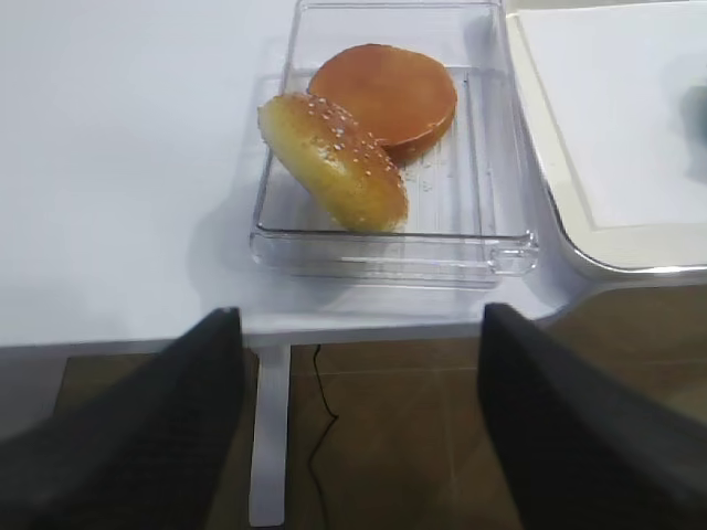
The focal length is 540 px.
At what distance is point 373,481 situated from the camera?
1003 millimetres

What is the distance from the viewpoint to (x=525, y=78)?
37.4 cm

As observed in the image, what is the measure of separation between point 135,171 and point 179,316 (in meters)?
0.11

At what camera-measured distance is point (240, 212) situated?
0.33 meters

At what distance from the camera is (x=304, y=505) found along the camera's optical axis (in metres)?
0.99

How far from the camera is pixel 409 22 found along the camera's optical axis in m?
0.42

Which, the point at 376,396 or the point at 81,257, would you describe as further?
the point at 376,396

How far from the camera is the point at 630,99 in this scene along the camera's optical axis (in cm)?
36.0

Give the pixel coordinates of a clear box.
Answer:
(503,258)

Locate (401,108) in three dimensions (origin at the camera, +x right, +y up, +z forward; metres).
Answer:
(0.029, 0.082, 0.338)

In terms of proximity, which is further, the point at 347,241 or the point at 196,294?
the point at 196,294

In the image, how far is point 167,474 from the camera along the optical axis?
0.08m

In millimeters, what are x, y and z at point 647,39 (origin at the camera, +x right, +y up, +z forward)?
(211, 145, 394)

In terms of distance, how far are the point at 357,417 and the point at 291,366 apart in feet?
0.58

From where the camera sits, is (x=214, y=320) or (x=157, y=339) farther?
(x=157, y=339)

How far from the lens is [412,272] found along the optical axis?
274 mm

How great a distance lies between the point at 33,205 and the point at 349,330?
0.21 metres

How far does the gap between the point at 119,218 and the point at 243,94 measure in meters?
0.12
